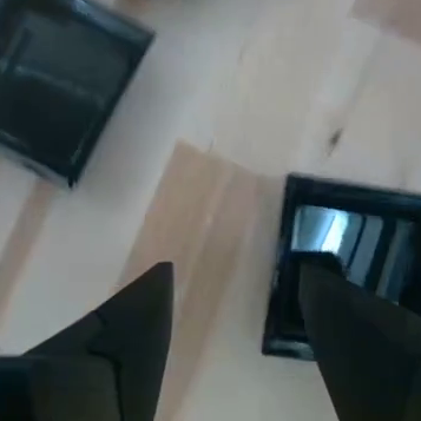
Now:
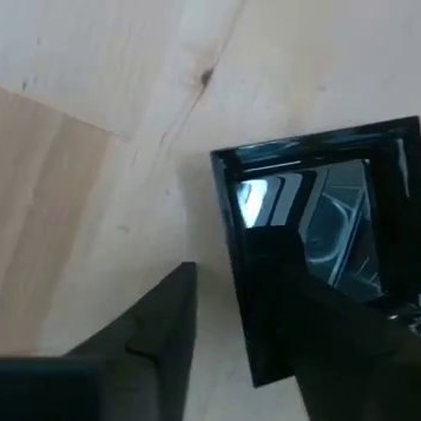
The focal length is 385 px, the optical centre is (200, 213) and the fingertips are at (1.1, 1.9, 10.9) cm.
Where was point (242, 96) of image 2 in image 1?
[361, 152]
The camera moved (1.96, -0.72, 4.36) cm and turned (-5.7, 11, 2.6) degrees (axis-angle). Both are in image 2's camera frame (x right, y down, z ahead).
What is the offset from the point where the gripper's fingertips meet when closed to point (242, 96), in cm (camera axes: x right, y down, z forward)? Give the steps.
In image 1: (361, 152)
Lens distortion: small
Corrected for the turn = (361, 152) rotated by (5.7, -11, -2.6) degrees = (278, 111)
Shift in x = 278 - 242 = 36 px
Pixels from centre = 278 - 200 = 78 px
Depth = (focal length · move right - pixels from centre · move ahead) / shift = (385 · 1.96 - 78 · 4.36) / 36 = (754.6 - 340.08) / 36 = 414.52 / 36 = 11.5 cm
Right of the camera = (x - centre x) · depth / focal length = (242 - 200) · 11.5 / 385 = 1.3 cm
Down from the camera = (y - centre y) · depth / focal length = (96 - 213) · 11.5 / 385 = -3.5 cm
Offset = (right, down, depth) - fingertips = (1.3, -3.5, 11.5) - (1.1, 1.9, 10.9) = (0.2, -5.4, 0.6) cm
Is that point where the fingertips would close? no
